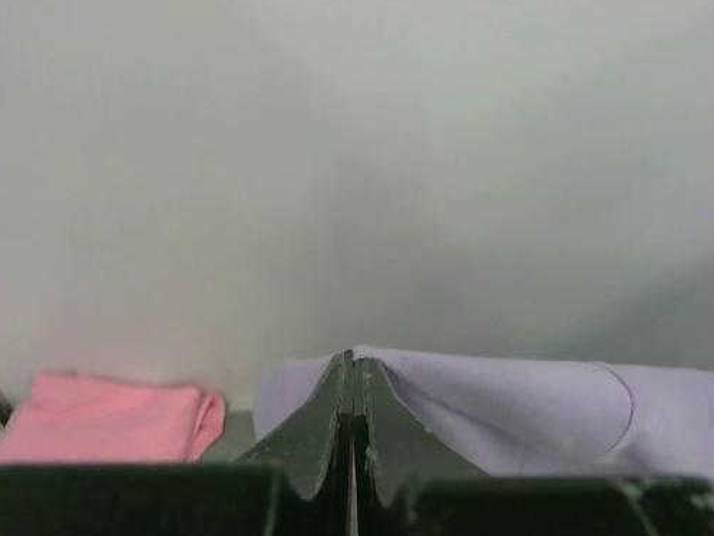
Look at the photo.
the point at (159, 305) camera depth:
574 mm
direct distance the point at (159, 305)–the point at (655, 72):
487 mm
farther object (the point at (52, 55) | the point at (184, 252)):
the point at (184, 252)
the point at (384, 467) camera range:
73 mm
